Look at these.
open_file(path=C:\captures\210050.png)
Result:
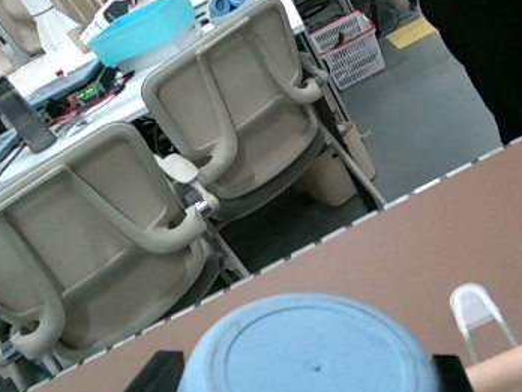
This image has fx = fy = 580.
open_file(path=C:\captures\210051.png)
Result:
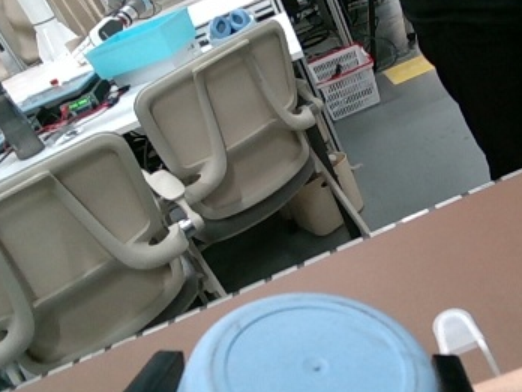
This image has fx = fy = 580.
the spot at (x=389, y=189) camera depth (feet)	7.3
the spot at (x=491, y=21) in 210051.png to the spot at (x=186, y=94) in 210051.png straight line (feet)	2.3
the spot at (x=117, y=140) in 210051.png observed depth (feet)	3.8
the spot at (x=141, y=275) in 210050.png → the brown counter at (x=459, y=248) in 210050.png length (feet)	2.9
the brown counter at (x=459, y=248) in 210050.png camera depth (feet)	1.7
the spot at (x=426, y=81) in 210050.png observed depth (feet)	8.6
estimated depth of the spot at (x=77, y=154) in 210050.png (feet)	3.6
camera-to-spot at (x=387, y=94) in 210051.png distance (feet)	10.1
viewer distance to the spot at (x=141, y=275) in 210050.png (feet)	4.2
